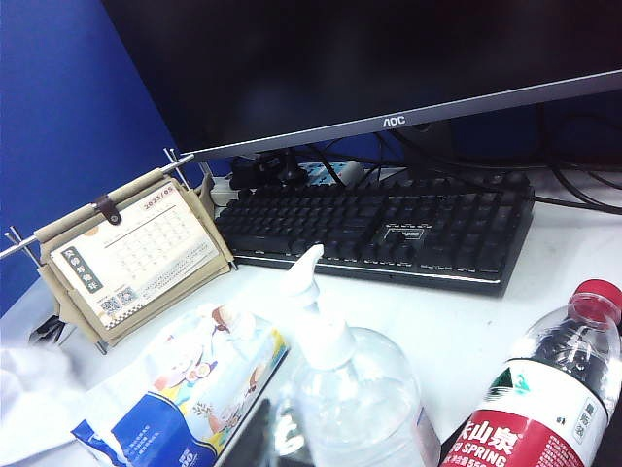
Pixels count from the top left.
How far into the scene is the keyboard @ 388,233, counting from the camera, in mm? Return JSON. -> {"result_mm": 479}
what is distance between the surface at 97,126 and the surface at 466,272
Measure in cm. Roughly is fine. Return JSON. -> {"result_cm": 64}
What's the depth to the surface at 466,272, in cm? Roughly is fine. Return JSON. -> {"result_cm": 39}
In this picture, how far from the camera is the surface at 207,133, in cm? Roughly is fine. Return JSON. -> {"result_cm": 56}
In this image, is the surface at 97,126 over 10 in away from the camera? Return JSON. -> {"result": true}
